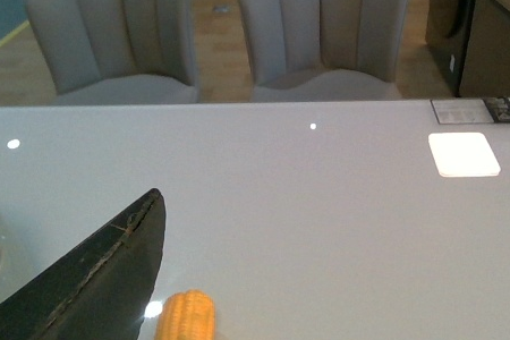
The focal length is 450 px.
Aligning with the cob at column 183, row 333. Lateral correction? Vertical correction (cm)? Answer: 11.9 centimeters to the left and 28.9 centimeters down should do it.
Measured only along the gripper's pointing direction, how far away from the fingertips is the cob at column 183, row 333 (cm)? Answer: 15.8 centimeters in the pointing direction.
